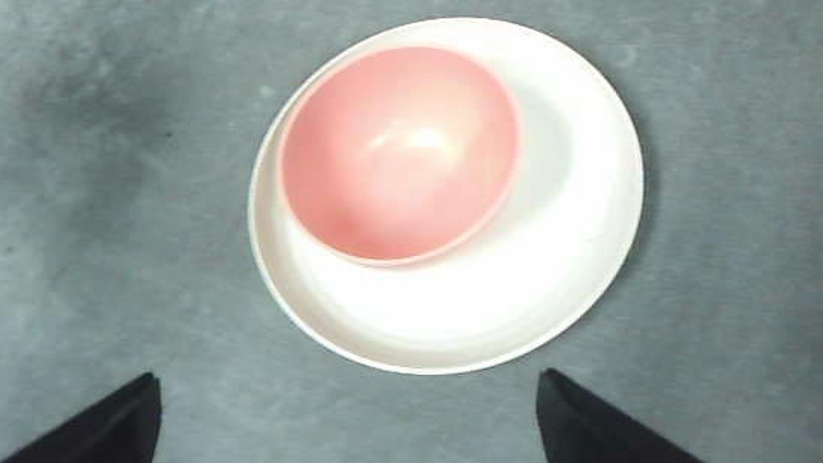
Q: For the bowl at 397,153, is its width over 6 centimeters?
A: Yes.
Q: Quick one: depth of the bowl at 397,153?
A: 40.0 centimeters.
